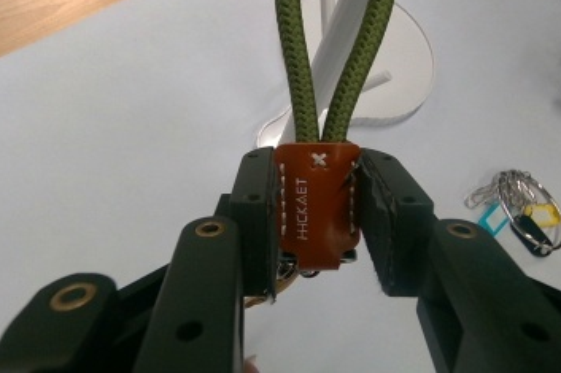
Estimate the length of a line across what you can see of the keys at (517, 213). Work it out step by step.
True span ≈ 8.6 cm
Opposite edges: (493, 180), (547, 253)
Span in pixels = √((547 - 493)² + (253 - 180)²) = 91 px
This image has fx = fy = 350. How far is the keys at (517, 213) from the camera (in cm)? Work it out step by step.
Depth = focal length · true span / span in pixels = 350 · 8.6 / 91 = 33.1 cm
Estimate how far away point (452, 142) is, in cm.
35.9
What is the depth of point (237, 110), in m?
0.32
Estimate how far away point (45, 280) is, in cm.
24.4
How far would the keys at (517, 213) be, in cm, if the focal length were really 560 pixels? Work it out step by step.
Depth = focal length · true span / span in pixels = 560 · 8.6 / 91 = 52.9 cm
